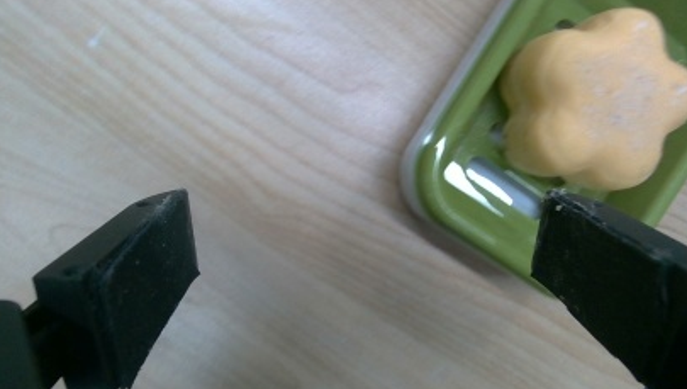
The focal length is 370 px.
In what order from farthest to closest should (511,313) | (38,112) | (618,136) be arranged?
(511,313) → (38,112) → (618,136)

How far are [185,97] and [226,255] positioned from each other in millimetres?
69

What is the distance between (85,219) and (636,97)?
0.700 ft

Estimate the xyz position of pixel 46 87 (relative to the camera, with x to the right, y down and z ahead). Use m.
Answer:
(-0.121, -0.044, 0.149)

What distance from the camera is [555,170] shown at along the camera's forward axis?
0.429ft

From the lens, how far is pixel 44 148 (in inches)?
5.94

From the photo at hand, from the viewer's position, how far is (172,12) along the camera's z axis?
150mm

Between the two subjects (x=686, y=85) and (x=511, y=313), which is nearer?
(x=686, y=85)

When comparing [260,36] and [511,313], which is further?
[511,313]

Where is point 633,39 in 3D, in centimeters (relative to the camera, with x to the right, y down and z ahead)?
(9.7, -5.2, 12.2)

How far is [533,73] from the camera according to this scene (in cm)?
12.6

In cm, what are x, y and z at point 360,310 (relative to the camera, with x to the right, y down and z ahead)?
(0.8, 5.2, 16.7)

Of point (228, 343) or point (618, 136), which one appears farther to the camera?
point (228, 343)

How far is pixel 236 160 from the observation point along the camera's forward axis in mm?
156

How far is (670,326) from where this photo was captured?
6.0cm

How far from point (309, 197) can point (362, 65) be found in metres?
0.061

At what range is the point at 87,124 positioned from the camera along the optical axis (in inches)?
5.95

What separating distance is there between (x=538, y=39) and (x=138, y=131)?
15.7cm

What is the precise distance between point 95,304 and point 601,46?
154 millimetres

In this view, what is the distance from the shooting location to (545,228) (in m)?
0.087

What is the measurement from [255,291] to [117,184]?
73 millimetres

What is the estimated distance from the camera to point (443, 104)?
0.130 metres

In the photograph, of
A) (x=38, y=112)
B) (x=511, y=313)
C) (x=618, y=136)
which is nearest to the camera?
(x=618, y=136)
